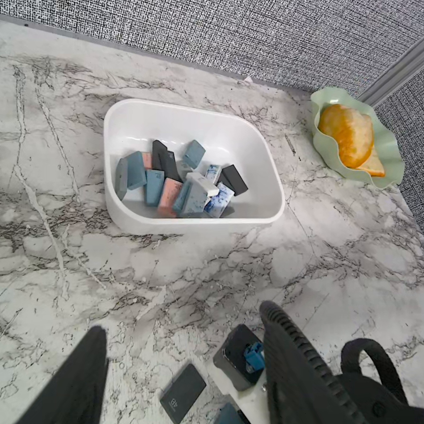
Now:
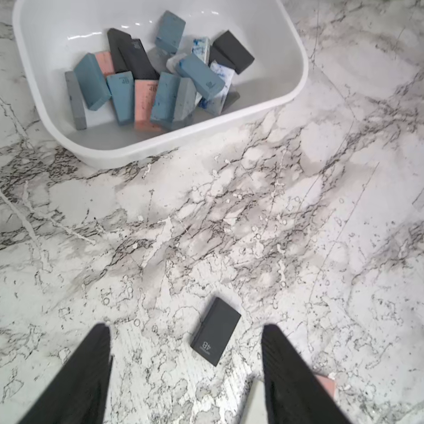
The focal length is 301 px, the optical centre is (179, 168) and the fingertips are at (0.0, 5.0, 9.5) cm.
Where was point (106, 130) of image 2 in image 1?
[136, 205]
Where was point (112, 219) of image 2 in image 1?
[123, 273]
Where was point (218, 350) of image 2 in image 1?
[182, 412]
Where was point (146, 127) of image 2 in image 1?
[166, 211]
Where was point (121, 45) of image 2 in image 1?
[161, 153]
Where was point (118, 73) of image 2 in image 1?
[154, 170]
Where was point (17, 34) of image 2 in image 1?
[105, 125]
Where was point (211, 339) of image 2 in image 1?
[178, 398]
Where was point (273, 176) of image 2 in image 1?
[248, 279]
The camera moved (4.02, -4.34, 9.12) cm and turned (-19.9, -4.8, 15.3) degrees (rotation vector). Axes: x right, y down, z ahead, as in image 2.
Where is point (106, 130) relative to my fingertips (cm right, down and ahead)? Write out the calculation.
Same point in image 1: (136, 205)
Lens distortion: small
With the camera's turn undone = (136, 205) rotated by (19.9, 4.8, -15.3) degrees = (158, 107)
Disparity in x = 158 - 106 = 52 px
Pixels from centre = 158 - 179 = -21 px
Depth = (focal length * move right - pixels from centre * move ahead) / disparity = (301 * 4.02 - (-21) * 9.12) / 52 = (1210.02 - (-191.52)) / 52 = 1401.54 / 52 = 27.0 cm
Right of the camera ≈ -6.6 cm
Down from the camera ≈ -3.2 cm
Offset = (right, down, depth) - fingertips = (-6.6, -3.2, 27.0) - (0.0, 5.0, 9.5) = (-6.6, -8.2, 17.5) cm
Between the fingers? no
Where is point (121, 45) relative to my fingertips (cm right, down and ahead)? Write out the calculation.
Same point in image 1: (161, 153)
Lens distortion: small
With the camera's turn undone = (161, 153) rotated by (19.9, 4.8, -15.3) degrees = (167, 46)
Disparity in x = 167 - 121 = 46 px
Pixels from centre = 167 - 179 = -12 px
Depth = (focal length * move right - pixels from centre * move ahead) / disparity = (301 * 4.02 - (-12) * 9.12) / 46 = (1210.02 - (-109.44)) / 46 = 1319.46 / 46 = 28.7 cm
Right of the camera ≈ -5.6 cm
Down from the camera ≈ -11.0 cm
Offset = (right, down, depth) - fingertips = (-5.6, -11.0, 28.7) - (0.0, 5.0, 9.5) = (-5.6, -16.0, 19.2) cm
Between the fingers? no
